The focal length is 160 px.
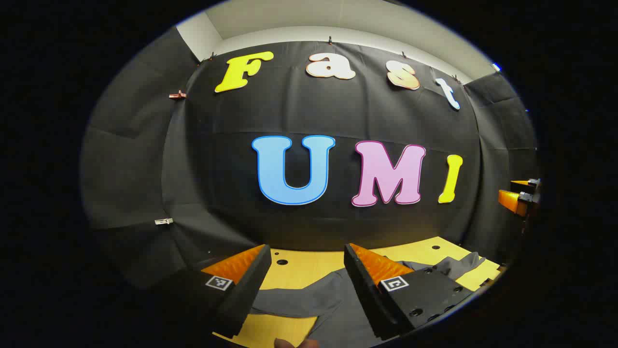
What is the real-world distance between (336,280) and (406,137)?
2.476 feet

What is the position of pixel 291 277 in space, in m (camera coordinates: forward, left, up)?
(0.504, 0.067, -0.456)

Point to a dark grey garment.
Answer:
[333, 309]

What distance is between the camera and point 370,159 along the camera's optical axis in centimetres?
59.9

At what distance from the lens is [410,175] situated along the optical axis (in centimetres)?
59.8

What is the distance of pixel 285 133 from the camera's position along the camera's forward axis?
59.1 cm

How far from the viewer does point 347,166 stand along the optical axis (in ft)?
2.010

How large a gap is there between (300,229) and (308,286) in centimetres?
30.4

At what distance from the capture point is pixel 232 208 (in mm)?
651

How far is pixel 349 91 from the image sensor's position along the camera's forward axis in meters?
0.573

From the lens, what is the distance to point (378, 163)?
0.599m

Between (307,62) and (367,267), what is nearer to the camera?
(367,267)

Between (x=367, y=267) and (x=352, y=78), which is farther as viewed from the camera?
(x=352, y=78)

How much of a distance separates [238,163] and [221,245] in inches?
19.43

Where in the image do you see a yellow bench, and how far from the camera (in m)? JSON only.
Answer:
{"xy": [309, 263], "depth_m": 0.618}

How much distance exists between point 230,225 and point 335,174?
58.3 cm

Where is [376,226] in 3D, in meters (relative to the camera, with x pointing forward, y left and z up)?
(0.661, -0.330, -0.268)

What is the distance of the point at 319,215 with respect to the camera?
655 millimetres
